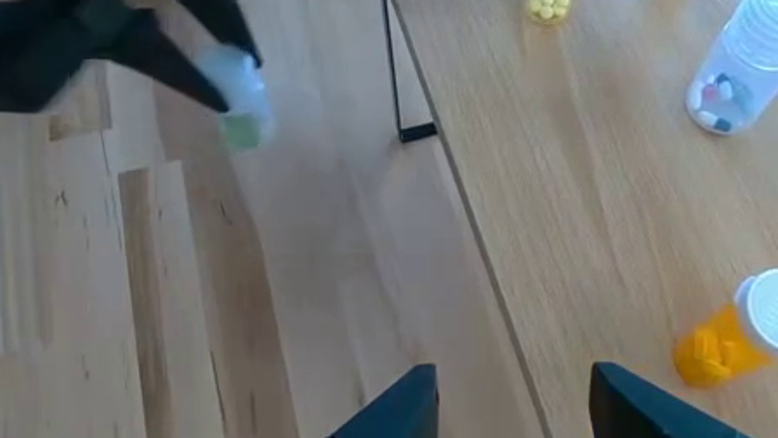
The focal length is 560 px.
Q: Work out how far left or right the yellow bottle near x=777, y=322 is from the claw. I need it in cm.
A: Maybe 7.8 cm to the right.
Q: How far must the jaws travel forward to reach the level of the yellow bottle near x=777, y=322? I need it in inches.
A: Approximately 2.1 in.
